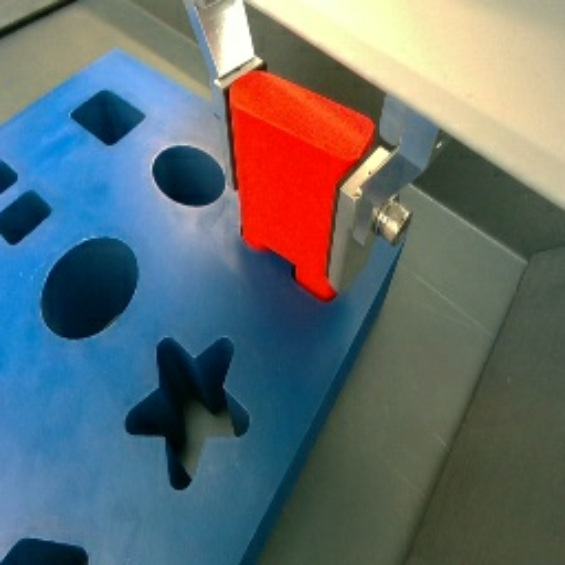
Tell me how far into the scene point (217,246) sits, measured from the camera. Use centimeters. Round it. Tell me briefly. Answer: In camera coordinates, point (217,246) has a depth of 17 cm.
Estimate the camera's range to point (409,157). Use centimeters. Round it. Tell me briefly. Answer: In this image, the depth of point (409,157) is roughly 10 cm.
What's the length of the vector from point (217,246) to point (409,157), in centimeters? Round it. Tell me briefly. Answer: Taking depth into account, point (217,246) and point (409,157) are 10 cm apart.
